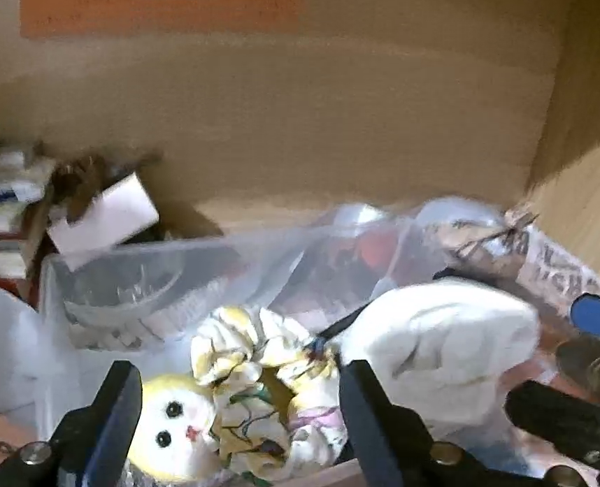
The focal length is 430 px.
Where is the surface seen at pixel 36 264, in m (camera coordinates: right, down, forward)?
(-0.168, 0.012, 0.238)

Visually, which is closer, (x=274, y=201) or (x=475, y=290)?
(x=475, y=290)

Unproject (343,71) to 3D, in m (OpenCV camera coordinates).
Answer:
(0.039, -0.143, 0.339)

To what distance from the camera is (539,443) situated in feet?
0.810

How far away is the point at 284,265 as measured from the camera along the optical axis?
0.298m

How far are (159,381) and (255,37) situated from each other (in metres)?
0.254

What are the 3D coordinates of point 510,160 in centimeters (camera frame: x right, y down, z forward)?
(24.8, -9.8, 45.5)

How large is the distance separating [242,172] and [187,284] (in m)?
0.118

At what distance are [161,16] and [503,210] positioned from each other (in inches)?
17.01

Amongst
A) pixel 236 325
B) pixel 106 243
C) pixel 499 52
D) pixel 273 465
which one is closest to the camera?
pixel 273 465

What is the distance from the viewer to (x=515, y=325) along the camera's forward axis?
18.9cm

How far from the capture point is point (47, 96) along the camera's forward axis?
265mm

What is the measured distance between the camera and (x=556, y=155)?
0.429 m

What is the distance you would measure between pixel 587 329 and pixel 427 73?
10.65 inches

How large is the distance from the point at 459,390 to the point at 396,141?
10.64 inches

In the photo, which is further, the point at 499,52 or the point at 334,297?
the point at 499,52

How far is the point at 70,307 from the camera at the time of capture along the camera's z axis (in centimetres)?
24.5

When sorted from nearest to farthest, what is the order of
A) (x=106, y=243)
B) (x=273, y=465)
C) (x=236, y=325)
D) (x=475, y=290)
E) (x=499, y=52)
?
(x=273, y=465) < (x=236, y=325) < (x=475, y=290) < (x=106, y=243) < (x=499, y=52)

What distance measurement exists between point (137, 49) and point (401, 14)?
21.8cm

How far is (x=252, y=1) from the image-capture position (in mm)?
282

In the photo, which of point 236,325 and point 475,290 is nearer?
point 236,325

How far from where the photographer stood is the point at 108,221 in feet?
0.854

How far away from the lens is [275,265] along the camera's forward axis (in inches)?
11.60
